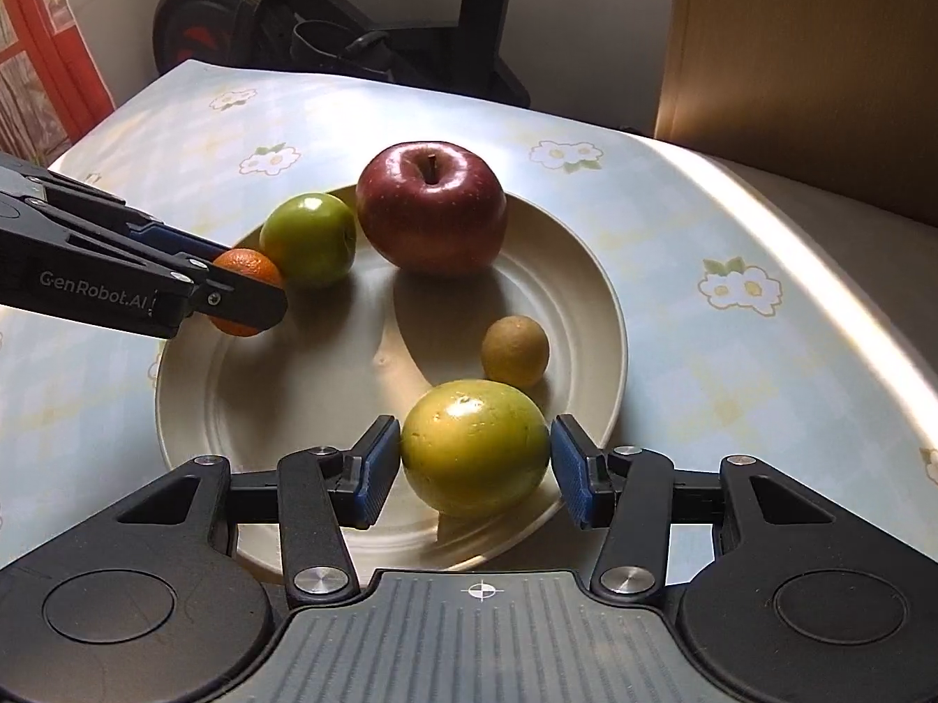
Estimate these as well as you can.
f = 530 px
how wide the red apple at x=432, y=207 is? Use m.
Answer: 0.064 metres or so.
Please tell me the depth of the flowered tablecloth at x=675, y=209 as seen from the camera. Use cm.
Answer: 27.7 centimetres.
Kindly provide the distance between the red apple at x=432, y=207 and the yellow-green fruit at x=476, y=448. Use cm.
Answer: Estimated: 11.3 centimetres.
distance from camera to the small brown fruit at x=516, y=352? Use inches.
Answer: 7.6 inches.
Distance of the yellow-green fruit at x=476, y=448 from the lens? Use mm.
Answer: Looks like 123 millimetres.
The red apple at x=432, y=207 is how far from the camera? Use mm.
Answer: About 206 millimetres.
